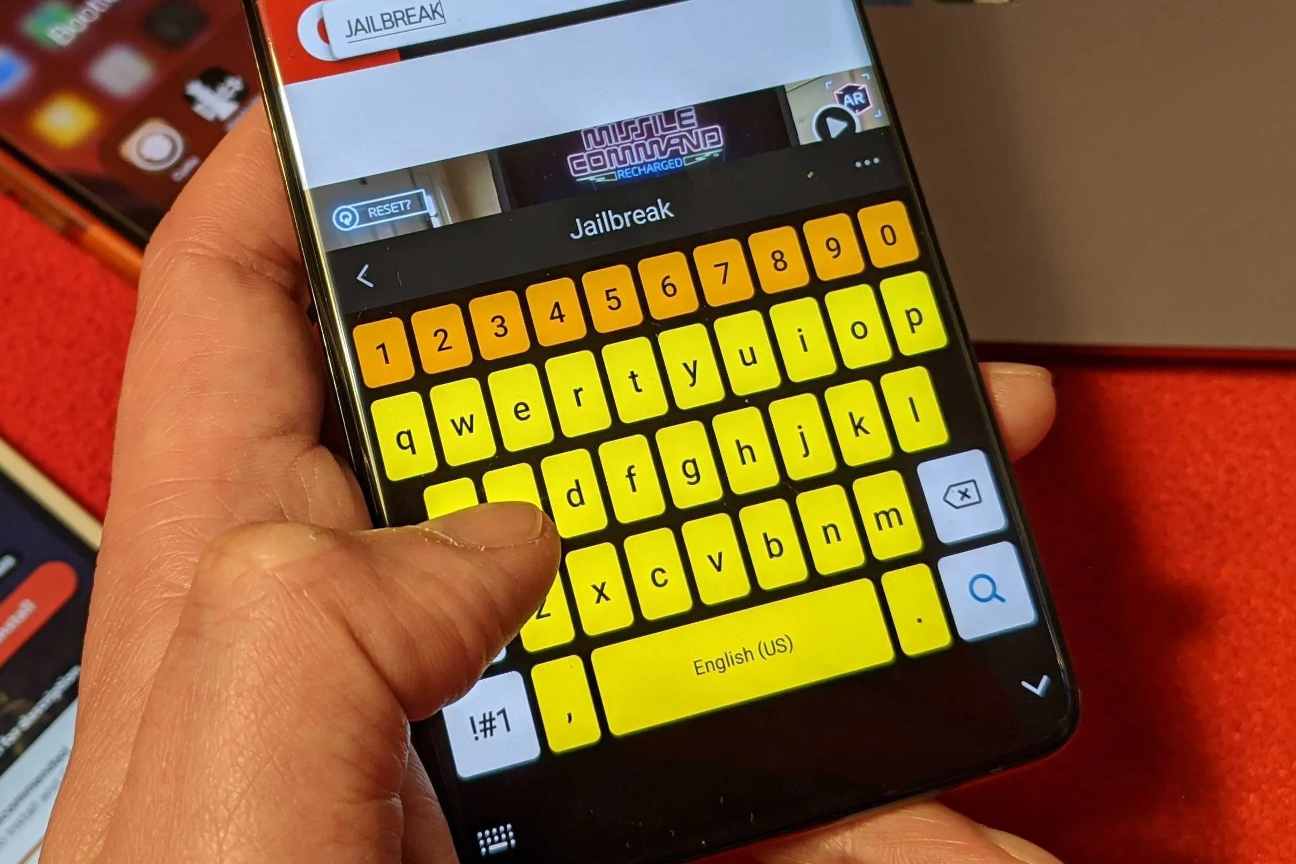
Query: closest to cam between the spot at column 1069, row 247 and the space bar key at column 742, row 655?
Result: space bar key at column 742, row 655
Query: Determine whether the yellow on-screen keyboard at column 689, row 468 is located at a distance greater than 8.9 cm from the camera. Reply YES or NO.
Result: YES
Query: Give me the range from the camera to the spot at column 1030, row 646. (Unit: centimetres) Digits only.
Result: 17.9
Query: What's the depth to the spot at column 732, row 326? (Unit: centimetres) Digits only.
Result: 18.5
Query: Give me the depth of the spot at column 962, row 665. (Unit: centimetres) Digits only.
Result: 17.8
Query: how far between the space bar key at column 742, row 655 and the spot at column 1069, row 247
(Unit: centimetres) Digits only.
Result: 7.6
